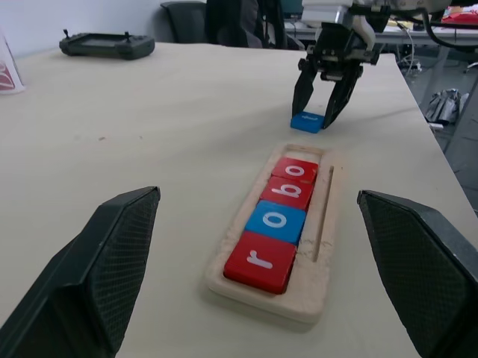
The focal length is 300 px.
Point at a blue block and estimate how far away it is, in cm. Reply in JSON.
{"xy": [274, 220], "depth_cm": 20.3}
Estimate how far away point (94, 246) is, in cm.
6.2
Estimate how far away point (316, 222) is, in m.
0.206
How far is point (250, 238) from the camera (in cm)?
18.8
